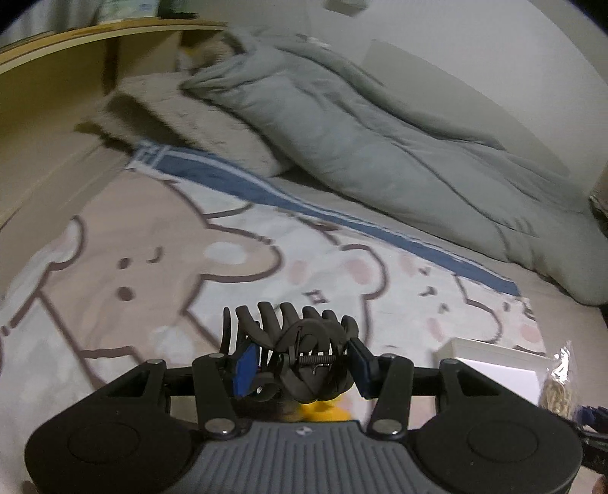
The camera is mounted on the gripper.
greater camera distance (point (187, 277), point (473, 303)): Point (473, 303).
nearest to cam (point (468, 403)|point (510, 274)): Point (468, 403).
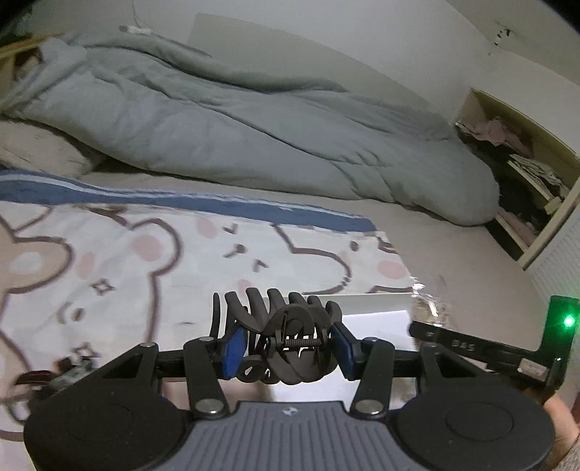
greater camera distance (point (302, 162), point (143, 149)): Point (302, 162).
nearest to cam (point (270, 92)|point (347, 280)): Point (347, 280).
